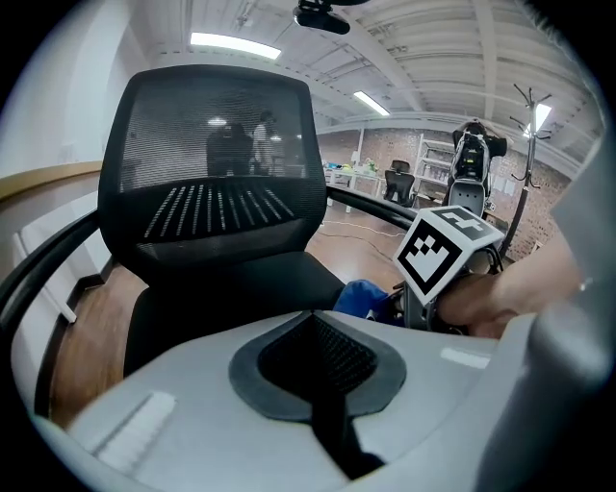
The vector from the chair seat at [222, 289] to the point at [259, 141] has a length of 33.8 cm.
Looking through the camera, the point at [386, 177] is about 236.4 cm away.
The estimated depth of the chair seat at [222, 289] from the camera is 28.5 cm.
The point at [422, 219] sits 11.2 cm from the camera.
